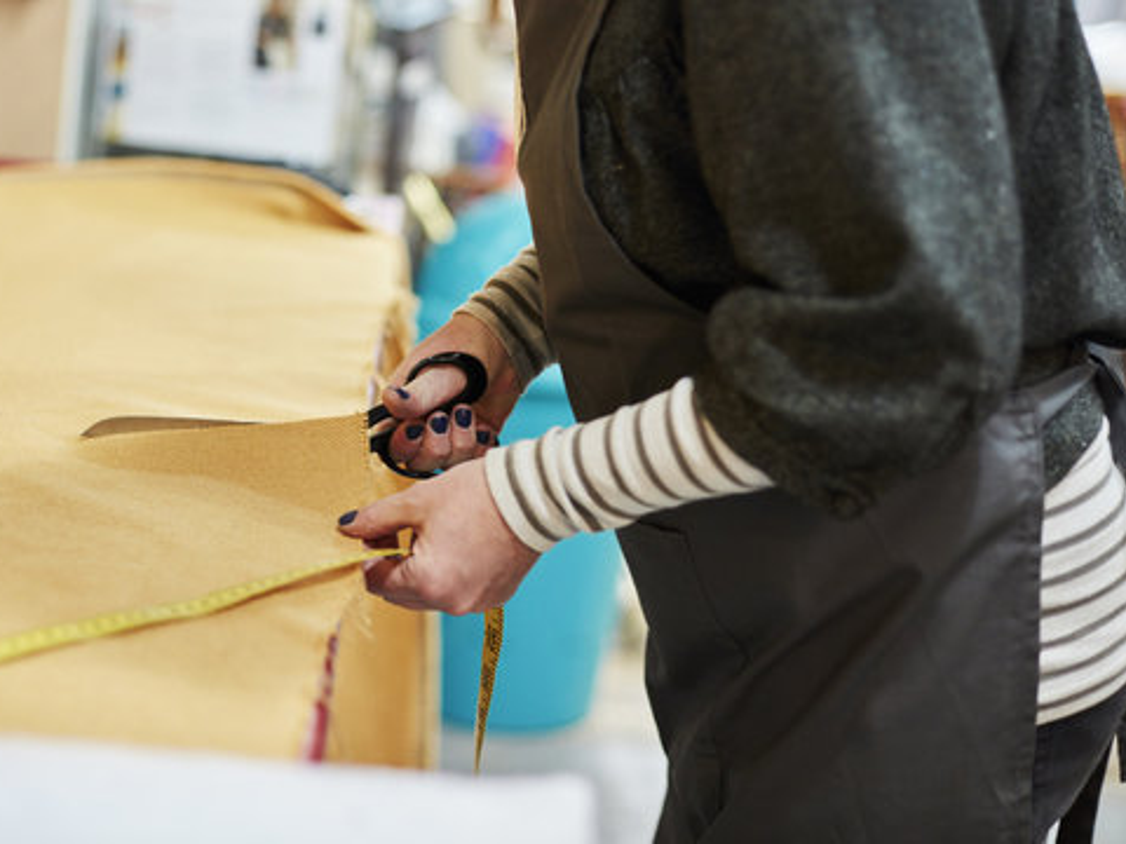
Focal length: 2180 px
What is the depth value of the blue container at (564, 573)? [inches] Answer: 107.5 in.
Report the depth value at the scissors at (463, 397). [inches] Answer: 62.4 in.
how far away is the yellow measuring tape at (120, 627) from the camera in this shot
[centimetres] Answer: 116.8 cm.
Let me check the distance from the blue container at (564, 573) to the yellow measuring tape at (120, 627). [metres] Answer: 1.603 m.
